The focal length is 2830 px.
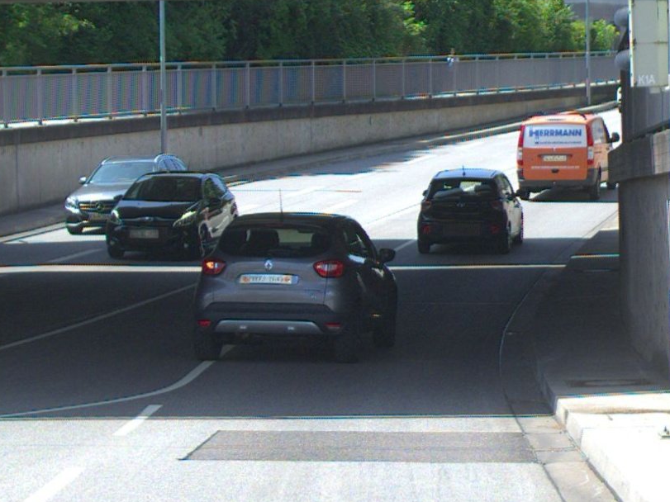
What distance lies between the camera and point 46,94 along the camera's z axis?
62.4 meters

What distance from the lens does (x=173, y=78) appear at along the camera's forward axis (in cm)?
7065

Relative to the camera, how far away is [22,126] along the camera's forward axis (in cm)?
6024

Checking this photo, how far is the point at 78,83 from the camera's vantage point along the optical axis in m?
64.5

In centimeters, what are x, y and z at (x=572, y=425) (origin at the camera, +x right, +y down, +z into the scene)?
(190, 139, 2252)

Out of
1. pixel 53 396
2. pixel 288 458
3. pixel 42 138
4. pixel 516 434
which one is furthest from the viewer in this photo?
pixel 42 138

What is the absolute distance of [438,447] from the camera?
20.7m

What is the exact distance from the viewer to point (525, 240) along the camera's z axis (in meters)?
50.7

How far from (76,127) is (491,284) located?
2210 cm

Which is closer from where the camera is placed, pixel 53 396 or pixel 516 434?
pixel 516 434

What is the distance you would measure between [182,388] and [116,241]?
1072 inches

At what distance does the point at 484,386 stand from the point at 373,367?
2279mm

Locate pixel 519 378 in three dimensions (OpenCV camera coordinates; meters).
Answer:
(1.82, 1.25, 27.89)

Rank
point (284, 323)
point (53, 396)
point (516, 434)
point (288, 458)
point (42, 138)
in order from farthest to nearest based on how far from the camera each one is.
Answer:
point (42, 138) > point (284, 323) > point (53, 396) > point (516, 434) > point (288, 458)

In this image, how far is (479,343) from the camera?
32.6 m

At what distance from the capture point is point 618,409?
72.4ft

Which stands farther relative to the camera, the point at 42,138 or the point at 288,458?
the point at 42,138

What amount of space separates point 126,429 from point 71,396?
3348 mm

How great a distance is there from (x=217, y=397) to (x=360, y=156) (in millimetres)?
54761

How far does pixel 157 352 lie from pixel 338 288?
274 centimetres

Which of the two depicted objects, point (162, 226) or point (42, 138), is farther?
point (42, 138)

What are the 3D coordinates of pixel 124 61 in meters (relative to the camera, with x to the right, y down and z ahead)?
(-5.69, -5.07, 76.70)

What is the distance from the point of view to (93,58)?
76062 millimetres
